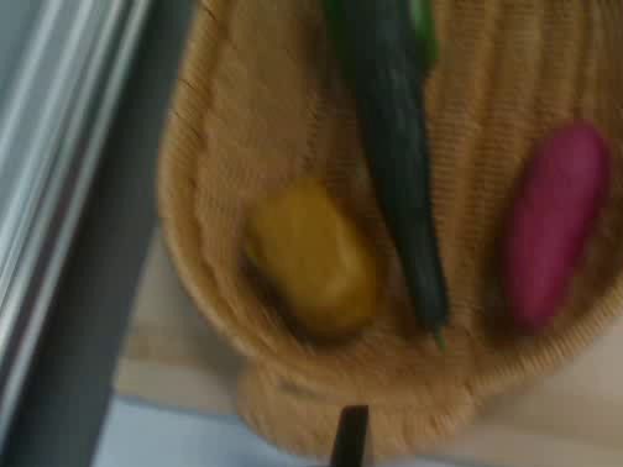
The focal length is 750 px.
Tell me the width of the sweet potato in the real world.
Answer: 0.040 m
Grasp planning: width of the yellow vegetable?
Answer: 0.054 m
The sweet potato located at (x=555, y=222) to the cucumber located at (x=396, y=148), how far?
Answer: 0.085 m
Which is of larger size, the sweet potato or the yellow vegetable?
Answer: the sweet potato
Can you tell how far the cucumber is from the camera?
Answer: 0.361 m
